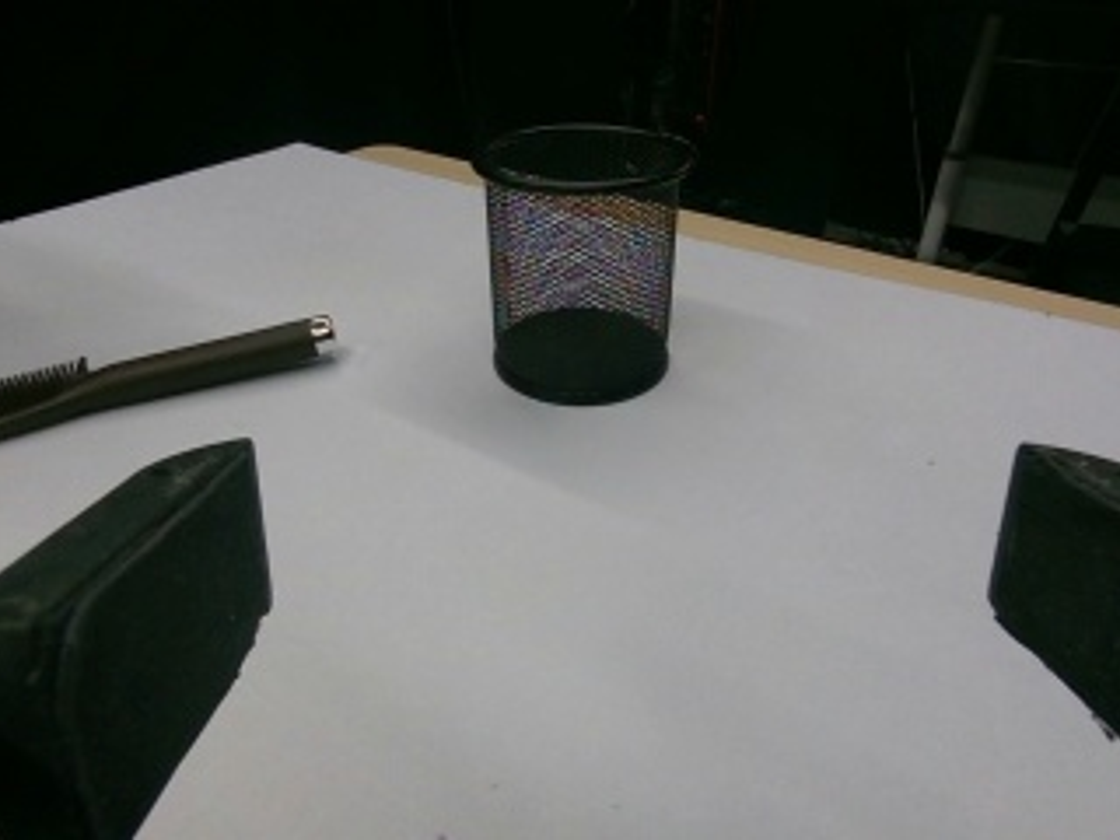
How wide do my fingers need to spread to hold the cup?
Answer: 0.07 m
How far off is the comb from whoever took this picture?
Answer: 0.32 m
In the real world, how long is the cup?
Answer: 0.13 m
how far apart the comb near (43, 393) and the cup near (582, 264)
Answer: 0.24 m
